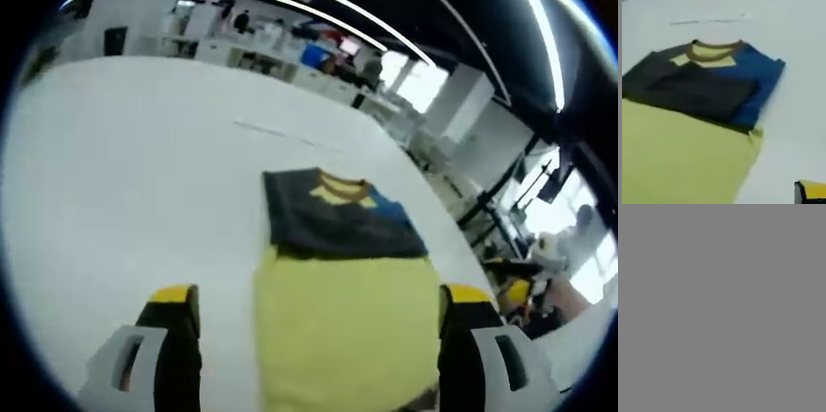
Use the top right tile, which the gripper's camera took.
The smooth yellow rectangular template seen at column 660, row 176 is how far from the camera (centimetres)?
about 24.3 centimeters
distance camera the soft folded garment seen at column 697, row 82
Answer in centimetres.
about 35.4 centimeters
Does the surface at column 812, row 165 fall at a range of less than 9.7 centimeters from the camera? Return a boolean.
false
Which is the far one, the surface at column 782, row 146 or the surface at column 686, row 65?
the surface at column 686, row 65
How far is the soft folded garment seen at column 697, row 82 located from the surface at column 709, row 16 (centimetres)?
about 32.4 centimeters
Judging by depth only, is the surface at column 658, row 116 nearer to the viewer than the surface at column 800, row 166? Return a boolean.
false
